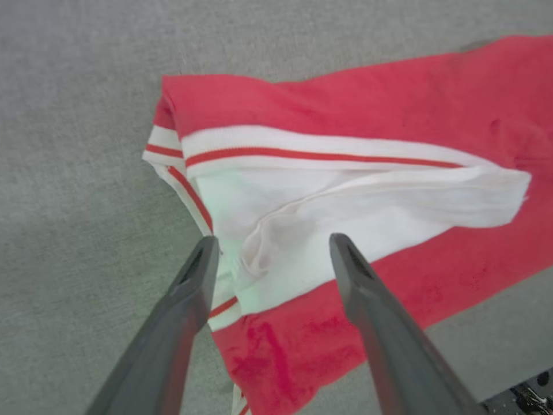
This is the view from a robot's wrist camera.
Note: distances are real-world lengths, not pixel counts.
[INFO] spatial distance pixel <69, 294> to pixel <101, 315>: 2.1 cm
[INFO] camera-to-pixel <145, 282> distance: 16.3 cm
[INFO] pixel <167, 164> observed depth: 14.6 cm
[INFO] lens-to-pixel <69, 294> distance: 15.7 cm
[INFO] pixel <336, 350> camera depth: 16.2 cm
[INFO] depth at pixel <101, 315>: 16.0 cm
